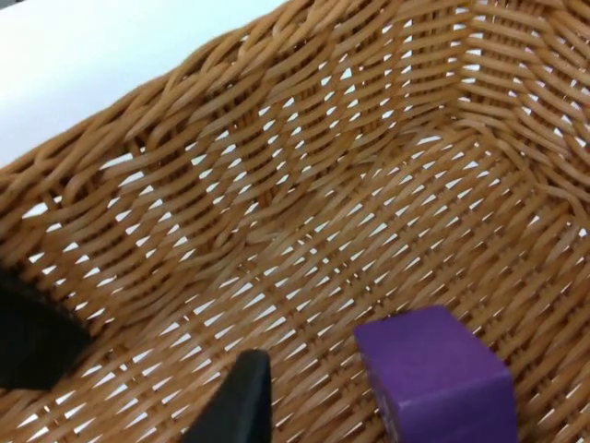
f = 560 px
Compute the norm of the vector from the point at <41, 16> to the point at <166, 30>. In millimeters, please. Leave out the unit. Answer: 117
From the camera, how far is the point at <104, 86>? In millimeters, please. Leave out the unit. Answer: 493
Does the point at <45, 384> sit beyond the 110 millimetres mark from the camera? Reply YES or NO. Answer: YES
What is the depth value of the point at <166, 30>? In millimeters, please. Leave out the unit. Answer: 530
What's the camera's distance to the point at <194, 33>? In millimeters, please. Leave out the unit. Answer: 530
